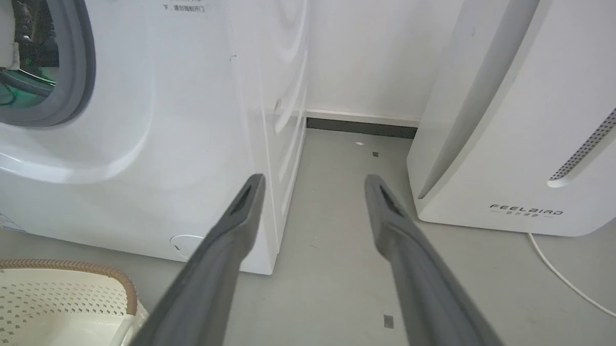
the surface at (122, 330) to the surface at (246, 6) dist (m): 0.37
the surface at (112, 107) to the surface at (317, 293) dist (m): 0.43
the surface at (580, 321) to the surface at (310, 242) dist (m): 0.52
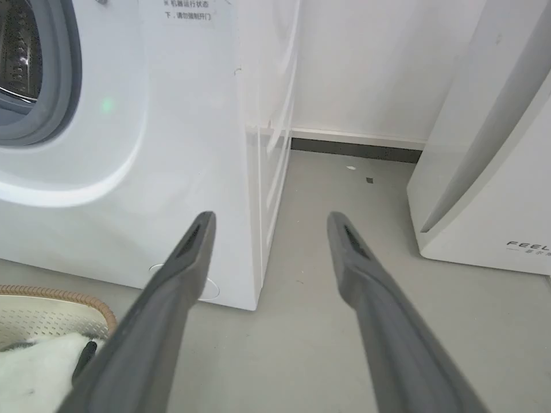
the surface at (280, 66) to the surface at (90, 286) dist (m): 0.52
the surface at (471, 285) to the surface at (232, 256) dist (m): 0.48
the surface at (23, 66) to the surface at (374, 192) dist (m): 0.73
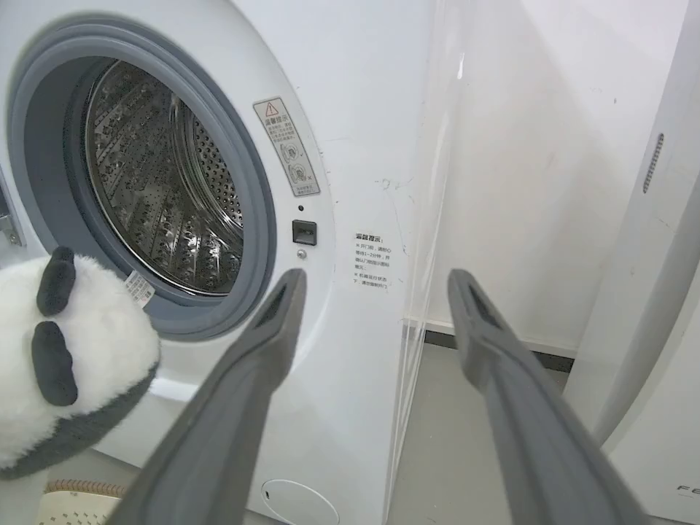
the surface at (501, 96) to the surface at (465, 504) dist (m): 0.72
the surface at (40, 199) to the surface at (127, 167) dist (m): 0.14
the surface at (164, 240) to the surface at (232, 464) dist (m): 0.61
